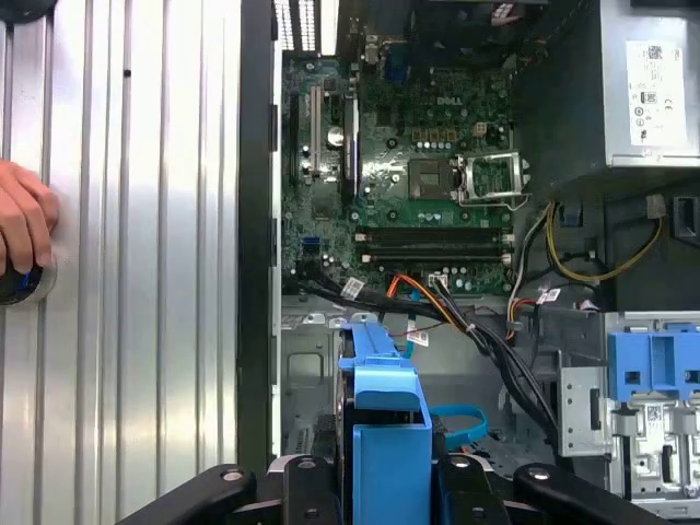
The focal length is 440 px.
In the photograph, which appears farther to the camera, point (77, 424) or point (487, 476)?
point (77, 424)

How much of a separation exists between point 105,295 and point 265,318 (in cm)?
25.4

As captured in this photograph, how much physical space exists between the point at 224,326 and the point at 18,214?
0.211 metres

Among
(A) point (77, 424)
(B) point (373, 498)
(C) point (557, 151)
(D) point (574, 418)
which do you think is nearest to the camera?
(B) point (373, 498)

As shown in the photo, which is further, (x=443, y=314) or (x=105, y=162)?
(x=105, y=162)

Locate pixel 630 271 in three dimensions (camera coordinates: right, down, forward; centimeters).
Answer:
(27.7, 0.3, 42.0)

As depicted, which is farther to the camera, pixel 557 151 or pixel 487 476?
pixel 557 151

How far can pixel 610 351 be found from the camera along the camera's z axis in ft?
0.972

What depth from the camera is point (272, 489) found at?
4.34 inches

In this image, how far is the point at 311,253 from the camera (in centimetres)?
43.1

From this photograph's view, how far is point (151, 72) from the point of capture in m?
0.456

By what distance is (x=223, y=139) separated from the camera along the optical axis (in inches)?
18.00

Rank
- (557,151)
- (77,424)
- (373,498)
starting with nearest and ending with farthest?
(373,498) < (557,151) < (77,424)

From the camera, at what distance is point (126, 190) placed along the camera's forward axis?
0.447 m

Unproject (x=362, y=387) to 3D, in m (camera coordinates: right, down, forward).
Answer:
(0.004, 0.032, 0.118)

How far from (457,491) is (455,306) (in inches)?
11.71

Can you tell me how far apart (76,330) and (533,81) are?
516 mm

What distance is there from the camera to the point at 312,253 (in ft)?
1.415

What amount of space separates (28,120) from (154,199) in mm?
155

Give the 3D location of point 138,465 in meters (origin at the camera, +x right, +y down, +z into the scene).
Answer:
(-0.211, 0.197, 0.431)

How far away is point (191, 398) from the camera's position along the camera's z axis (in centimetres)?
43.8

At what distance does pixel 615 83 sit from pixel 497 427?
336 millimetres

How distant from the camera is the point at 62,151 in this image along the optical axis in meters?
0.445
